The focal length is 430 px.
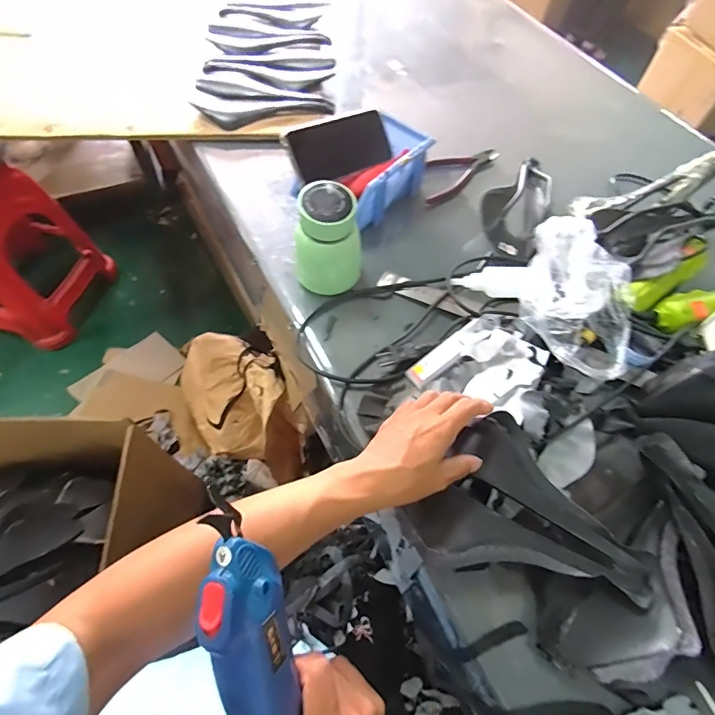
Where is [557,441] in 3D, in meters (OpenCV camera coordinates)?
(0.217, 0.091, 0.464)

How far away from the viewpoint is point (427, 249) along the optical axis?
673mm

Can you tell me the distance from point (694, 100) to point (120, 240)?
7.142 ft

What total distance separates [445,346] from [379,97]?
59.0cm

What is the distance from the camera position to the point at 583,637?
363 mm

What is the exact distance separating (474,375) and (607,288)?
19.0cm

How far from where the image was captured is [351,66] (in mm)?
809

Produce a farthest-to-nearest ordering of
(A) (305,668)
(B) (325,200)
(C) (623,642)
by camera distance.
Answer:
1. (B) (325,200)
2. (C) (623,642)
3. (A) (305,668)

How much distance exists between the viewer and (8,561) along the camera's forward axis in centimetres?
63.3

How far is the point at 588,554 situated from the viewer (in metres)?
0.39

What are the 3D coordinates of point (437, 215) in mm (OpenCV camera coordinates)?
(124, -220, 665)

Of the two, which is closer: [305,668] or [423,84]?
[305,668]

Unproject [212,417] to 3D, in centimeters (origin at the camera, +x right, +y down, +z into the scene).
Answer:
(-40.3, 16.6, 119.2)

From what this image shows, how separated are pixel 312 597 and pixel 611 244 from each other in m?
0.60

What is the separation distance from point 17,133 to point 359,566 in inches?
33.58

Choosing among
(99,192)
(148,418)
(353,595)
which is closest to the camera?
(353,595)

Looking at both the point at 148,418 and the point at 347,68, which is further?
the point at 148,418

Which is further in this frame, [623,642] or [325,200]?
[325,200]

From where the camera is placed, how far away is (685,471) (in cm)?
42.7

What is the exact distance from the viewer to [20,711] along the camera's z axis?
0.701 feet

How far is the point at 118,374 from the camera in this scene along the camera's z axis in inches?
54.30

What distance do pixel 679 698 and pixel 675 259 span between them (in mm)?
457

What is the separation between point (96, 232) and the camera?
5.648 ft
